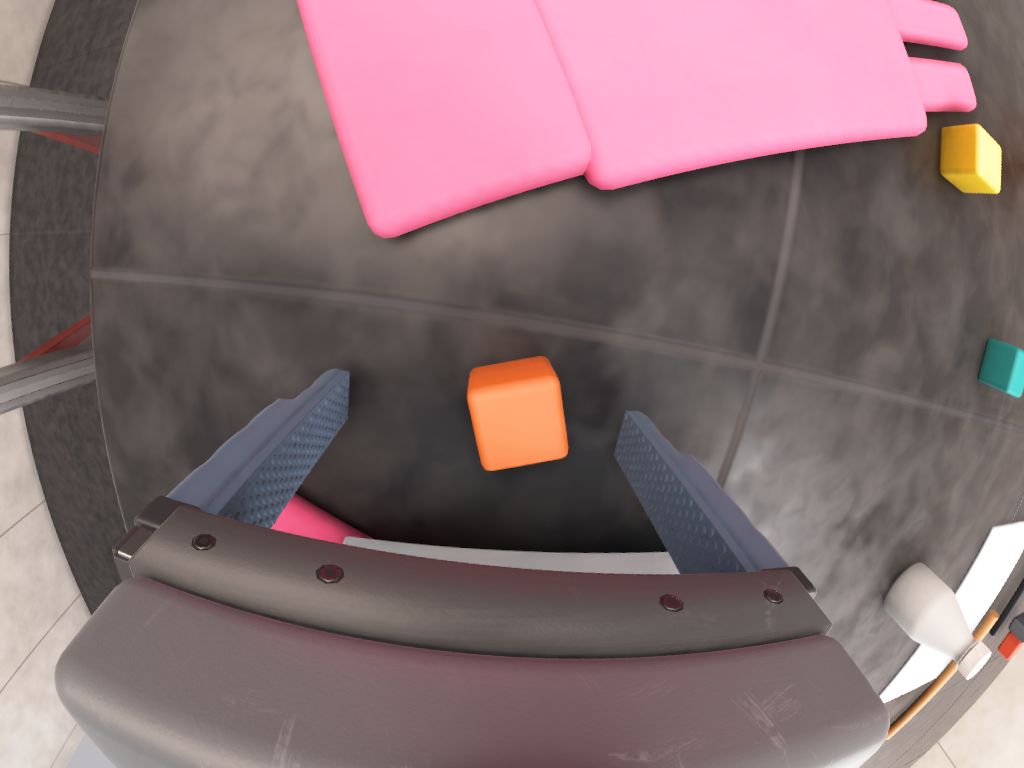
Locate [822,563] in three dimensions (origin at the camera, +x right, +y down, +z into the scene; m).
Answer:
(0.240, 0.139, 0.276)

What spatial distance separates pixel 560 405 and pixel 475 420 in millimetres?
35

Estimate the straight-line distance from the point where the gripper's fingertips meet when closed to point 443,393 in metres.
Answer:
0.026

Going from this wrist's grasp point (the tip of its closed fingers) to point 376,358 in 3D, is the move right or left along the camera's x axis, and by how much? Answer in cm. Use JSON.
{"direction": "left", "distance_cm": 5.3}

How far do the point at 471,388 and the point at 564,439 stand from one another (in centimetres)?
4.4

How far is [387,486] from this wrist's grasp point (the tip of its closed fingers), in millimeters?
72

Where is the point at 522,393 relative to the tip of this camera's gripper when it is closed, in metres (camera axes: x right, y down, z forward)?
(0.016, -0.011, -0.027)

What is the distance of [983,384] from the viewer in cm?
24.1

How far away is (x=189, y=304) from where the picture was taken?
0.643 ft

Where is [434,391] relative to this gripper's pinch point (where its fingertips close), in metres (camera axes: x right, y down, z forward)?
(-0.026, -0.011, 0.010)

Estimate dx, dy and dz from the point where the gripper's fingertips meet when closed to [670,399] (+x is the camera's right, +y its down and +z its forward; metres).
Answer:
(0.094, -0.006, 0.018)

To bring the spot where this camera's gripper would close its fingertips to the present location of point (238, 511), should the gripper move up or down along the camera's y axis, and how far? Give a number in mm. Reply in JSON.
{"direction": "down", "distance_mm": 18}

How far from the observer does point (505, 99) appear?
16.1cm

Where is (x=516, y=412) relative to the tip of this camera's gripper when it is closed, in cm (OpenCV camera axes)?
(1.4, -0.3, -2.5)

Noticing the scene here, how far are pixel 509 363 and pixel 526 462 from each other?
0.153 ft

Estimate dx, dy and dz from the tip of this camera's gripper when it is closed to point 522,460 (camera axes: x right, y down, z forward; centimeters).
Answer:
(1.6, 1.8, -1.8)

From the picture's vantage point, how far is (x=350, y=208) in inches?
7.45

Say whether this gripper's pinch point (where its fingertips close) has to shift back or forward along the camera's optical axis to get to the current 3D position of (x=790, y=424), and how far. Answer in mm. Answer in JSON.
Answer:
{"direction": "forward", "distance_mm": 28}

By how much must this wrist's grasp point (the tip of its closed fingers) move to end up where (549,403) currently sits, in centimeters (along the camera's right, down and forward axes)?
(2.7, -0.7, -2.5)

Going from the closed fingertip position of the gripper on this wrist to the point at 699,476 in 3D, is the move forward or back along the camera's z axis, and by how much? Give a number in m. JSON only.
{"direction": "back", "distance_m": 0.059}
